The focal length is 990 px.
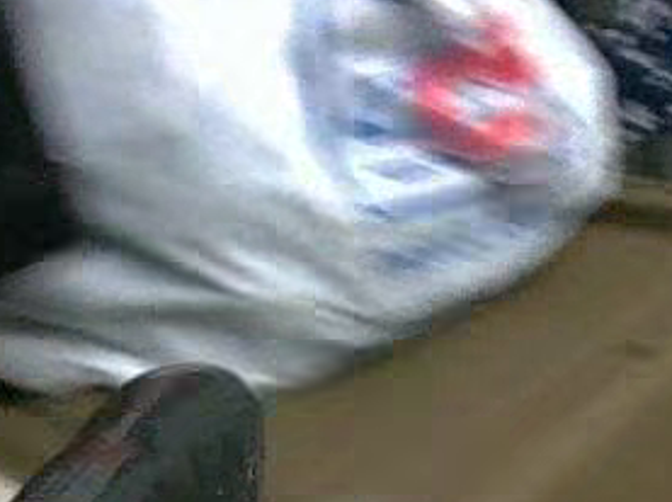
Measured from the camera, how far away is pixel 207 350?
40.4 centimetres

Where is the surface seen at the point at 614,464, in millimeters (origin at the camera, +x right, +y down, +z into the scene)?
(94, 72, 324)

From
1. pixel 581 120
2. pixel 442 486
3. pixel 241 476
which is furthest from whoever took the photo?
pixel 581 120

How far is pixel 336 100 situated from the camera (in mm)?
415

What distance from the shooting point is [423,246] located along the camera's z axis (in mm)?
426

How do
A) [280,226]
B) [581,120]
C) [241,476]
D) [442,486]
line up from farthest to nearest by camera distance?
[581,120], [280,226], [442,486], [241,476]

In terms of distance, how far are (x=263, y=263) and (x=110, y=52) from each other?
3.72 inches

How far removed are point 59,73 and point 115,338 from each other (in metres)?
0.101

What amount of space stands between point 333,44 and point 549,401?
0.170 meters

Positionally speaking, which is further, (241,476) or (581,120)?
(581,120)

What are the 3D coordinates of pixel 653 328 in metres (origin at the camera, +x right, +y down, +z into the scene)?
(0.128, 0.031, 0.388)

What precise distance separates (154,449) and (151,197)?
318 millimetres

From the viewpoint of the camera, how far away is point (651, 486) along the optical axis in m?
0.337

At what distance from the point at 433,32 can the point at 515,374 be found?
154mm

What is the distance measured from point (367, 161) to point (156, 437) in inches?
13.47

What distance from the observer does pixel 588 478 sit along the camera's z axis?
1.029 ft

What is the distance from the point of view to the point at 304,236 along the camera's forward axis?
393 mm

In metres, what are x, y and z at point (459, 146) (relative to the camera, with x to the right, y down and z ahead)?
(0.054, -0.045, 0.440)

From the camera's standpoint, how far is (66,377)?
0.420 m

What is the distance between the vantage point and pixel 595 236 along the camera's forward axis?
534mm

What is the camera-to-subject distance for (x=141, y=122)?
0.390m

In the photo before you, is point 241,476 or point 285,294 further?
point 285,294

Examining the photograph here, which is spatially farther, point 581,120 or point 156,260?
point 581,120
